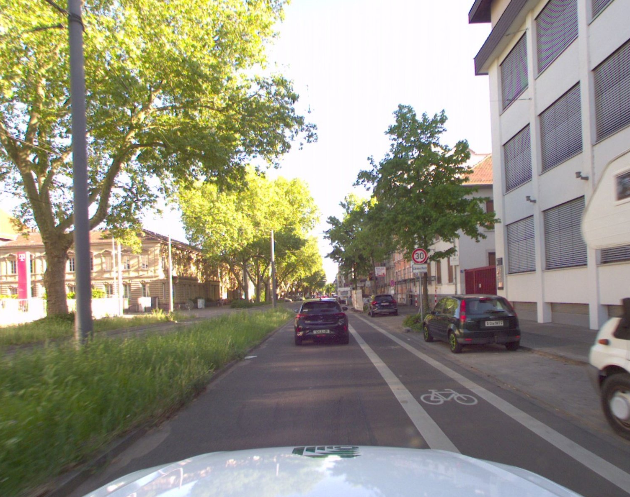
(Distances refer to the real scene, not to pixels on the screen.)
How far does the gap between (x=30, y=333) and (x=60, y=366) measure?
13.9 metres

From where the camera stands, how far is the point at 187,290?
7054 cm

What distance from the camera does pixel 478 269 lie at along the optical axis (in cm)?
2296

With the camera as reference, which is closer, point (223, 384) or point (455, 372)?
point (223, 384)

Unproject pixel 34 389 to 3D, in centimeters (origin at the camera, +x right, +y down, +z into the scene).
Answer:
(-306, 152, 433)

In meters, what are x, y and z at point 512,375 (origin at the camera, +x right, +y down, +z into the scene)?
(3.57, 2.27, 7.12)

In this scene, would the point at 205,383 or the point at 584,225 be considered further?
the point at 205,383

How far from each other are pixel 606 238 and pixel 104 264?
6502cm

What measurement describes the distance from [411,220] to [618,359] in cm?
1192

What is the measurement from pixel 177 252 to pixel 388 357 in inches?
2433

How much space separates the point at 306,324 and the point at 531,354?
19.6 feet

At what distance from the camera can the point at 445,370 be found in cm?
770

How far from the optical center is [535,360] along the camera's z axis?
8.37 m

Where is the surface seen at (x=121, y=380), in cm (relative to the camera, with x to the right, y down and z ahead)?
(-221, 149, 452)

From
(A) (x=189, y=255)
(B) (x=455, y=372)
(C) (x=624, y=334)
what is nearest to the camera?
(C) (x=624, y=334)

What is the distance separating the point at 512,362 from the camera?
27.0ft

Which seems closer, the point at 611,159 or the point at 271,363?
the point at 611,159

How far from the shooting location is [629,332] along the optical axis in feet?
12.9

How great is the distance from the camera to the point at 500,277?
63.0 ft

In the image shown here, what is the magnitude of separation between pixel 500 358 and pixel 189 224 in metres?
56.3

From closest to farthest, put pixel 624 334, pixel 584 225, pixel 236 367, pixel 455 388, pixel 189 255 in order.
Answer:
1. pixel 624 334
2. pixel 584 225
3. pixel 455 388
4. pixel 236 367
5. pixel 189 255

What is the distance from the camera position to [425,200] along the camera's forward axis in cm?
1643

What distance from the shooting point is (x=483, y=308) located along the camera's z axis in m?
9.84
